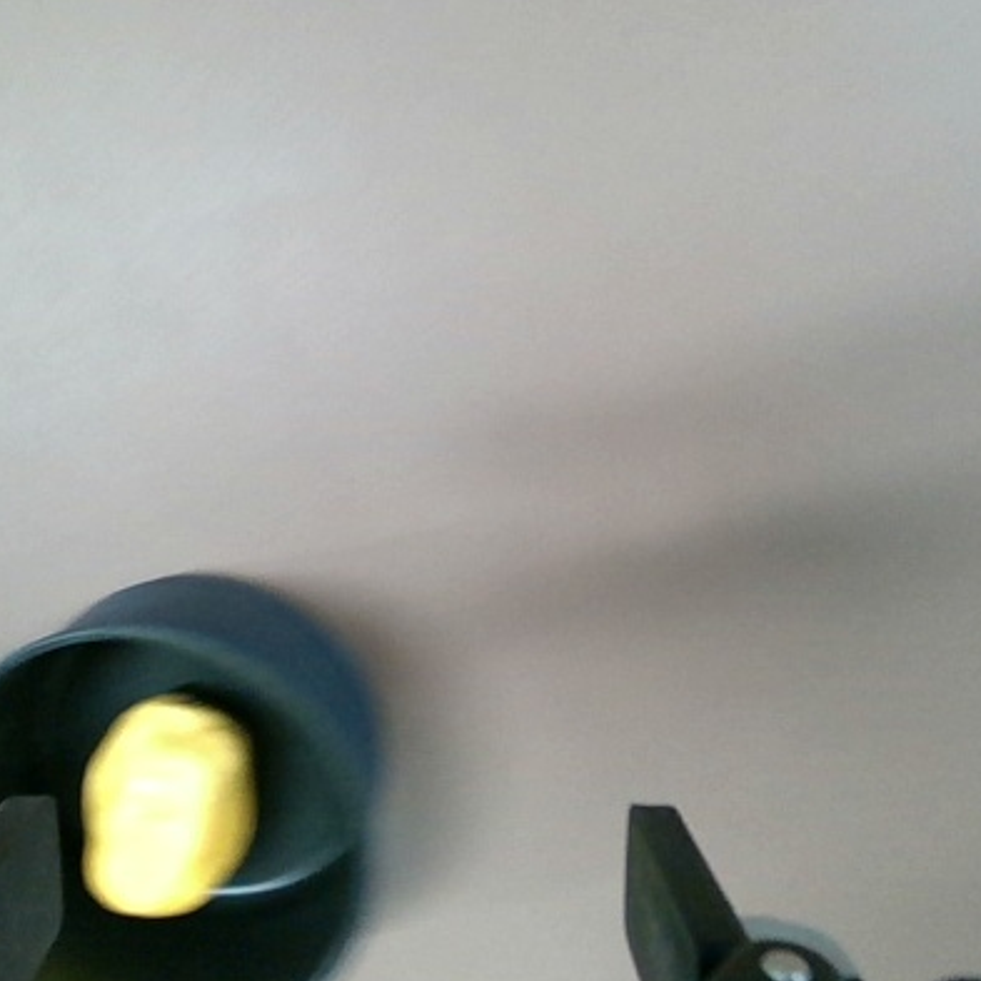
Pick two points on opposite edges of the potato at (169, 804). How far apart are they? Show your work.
True size: about 8.1 cm
Opposite edges: (169, 695), (169, 917)
Size in pixels = 917 - 695 = 222 px
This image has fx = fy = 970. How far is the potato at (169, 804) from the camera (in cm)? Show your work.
Depth = focal length * true size / size in pixels = 970 * 8.1 / 222 = 35.4 cm
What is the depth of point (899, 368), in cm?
37.4
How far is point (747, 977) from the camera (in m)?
0.104
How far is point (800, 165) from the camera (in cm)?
36.4
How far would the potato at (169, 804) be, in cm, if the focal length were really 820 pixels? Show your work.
Depth = focal length * true size / size in pixels = 820 * 8.1 / 222 = 29.9 cm
